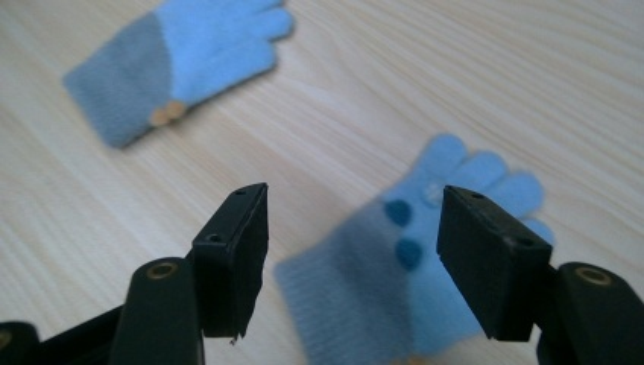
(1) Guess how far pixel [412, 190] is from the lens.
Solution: 16.3 centimetres
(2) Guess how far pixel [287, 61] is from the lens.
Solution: 19.5 centimetres
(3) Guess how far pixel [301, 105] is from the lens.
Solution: 18.6 centimetres
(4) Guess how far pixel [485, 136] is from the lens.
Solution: 17.4 centimetres
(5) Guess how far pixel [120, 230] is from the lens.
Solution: 17.1 centimetres
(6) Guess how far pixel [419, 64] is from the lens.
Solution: 18.9 centimetres
